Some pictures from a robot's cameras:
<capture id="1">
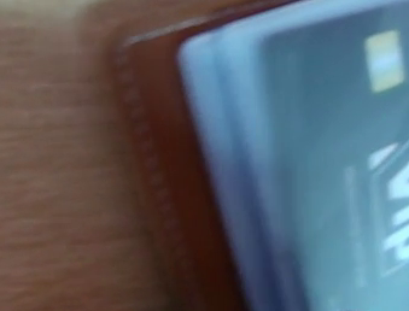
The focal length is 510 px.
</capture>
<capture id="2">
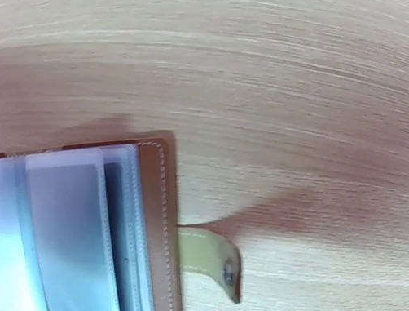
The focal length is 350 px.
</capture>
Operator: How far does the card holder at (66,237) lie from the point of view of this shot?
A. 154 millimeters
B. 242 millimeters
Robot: A
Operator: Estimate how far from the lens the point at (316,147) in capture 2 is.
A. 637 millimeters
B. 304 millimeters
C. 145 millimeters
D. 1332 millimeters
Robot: C
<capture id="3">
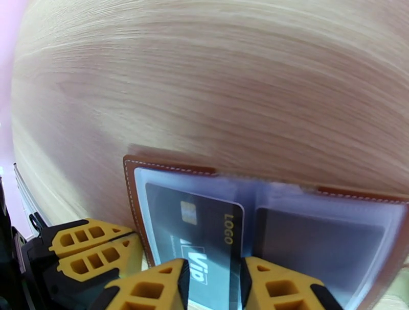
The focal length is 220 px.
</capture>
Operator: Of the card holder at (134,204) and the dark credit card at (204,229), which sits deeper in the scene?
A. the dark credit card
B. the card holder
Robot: B
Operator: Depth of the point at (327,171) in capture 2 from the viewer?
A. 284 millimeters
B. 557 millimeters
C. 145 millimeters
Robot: C
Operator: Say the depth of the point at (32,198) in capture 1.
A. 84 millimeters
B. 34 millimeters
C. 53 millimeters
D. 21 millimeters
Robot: A
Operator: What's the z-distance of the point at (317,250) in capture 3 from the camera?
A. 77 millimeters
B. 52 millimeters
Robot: A
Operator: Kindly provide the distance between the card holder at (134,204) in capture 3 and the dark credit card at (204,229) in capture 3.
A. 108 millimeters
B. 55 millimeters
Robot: B
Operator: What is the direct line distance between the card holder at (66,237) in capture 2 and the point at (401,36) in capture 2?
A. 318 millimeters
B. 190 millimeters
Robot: B
